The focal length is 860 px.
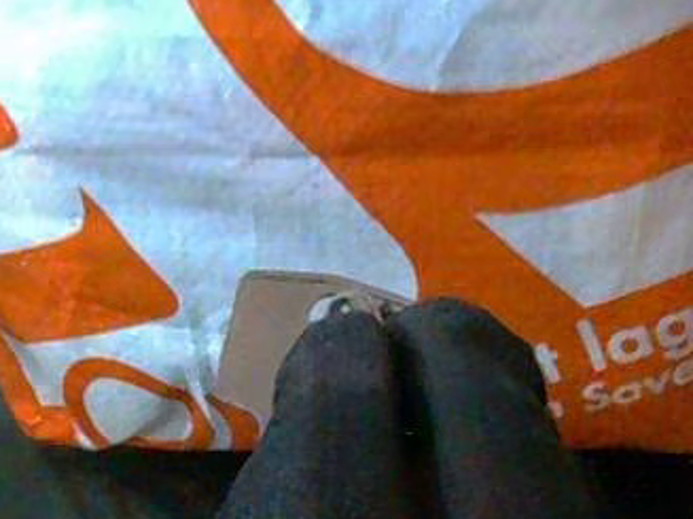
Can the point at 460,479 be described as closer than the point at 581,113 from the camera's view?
Yes

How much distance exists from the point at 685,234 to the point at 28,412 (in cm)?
23.9

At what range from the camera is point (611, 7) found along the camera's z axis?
185 millimetres

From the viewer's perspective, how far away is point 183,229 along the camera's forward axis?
240mm

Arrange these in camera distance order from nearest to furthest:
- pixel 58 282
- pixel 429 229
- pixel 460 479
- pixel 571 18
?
pixel 460 479, pixel 571 18, pixel 429 229, pixel 58 282

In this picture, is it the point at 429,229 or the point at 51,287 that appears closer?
the point at 429,229

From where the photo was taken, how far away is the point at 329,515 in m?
0.062

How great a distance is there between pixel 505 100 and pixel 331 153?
4.4 centimetres

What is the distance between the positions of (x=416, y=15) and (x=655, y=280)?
3.81 inches

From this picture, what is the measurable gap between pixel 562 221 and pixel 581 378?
5.6 cm

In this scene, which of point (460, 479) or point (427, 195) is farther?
point (427, 195)

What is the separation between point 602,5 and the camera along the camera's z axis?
0.604ft

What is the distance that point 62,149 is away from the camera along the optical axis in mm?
234

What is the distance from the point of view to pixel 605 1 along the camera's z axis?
0.183m

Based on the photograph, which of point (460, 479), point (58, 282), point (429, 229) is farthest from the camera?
point (58, 282)

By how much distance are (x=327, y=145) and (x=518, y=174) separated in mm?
47

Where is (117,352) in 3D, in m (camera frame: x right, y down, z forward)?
(-0.075, 0.030, 0.279)

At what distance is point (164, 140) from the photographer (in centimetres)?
22.3

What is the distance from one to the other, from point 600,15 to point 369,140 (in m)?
0.059

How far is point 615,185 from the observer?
0.211 m

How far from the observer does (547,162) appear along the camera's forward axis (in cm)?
20.8

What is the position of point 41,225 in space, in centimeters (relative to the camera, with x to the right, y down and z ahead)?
(-9.2, -1.0, 25.5)

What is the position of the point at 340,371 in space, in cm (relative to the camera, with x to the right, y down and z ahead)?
(-0.1, 1.0, 7.8)
